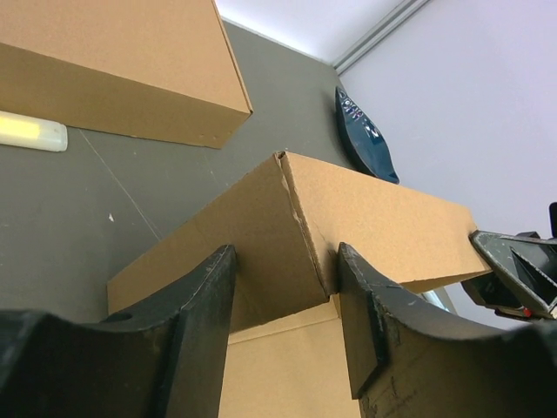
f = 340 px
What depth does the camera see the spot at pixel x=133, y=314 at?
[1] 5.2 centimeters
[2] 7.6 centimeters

[2]

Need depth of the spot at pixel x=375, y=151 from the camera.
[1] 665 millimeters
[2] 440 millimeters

[1]

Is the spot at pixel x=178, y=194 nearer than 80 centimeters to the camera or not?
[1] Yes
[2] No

[1]

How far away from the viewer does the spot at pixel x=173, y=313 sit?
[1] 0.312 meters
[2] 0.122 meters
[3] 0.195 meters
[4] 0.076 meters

[4]

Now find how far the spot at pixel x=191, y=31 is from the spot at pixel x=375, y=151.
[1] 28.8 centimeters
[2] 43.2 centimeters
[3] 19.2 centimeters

[2]

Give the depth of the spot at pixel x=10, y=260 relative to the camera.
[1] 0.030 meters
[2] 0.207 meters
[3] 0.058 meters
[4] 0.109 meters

[2]

